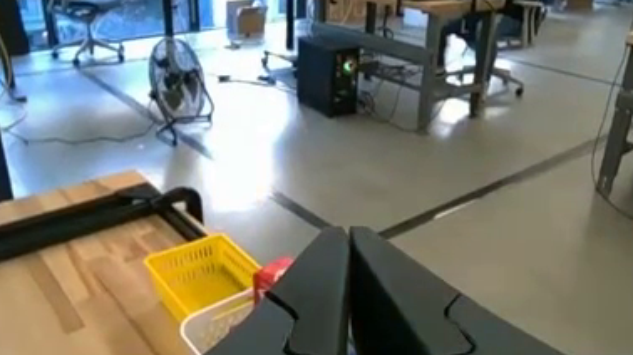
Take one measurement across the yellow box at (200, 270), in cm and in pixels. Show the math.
Physical size ≈ 12.1 cm
Endpoints: (157, 292), (242, 251)
Size in the image = √((242 - 157)² + (292 - 251)²) = 94 px
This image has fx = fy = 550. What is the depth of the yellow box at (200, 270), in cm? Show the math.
Distance from the camera = focal length × physical size / size in the image = 550 × 12.1 / 94 = 70.8 cm
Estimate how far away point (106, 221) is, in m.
0.843
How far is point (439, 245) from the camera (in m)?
2.407
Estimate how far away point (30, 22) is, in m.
4.683
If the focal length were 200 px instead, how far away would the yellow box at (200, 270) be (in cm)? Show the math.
Distance from the camera = focal length × physical size / size in the image = 200 × 12.1 / 94 = 25.7 cm
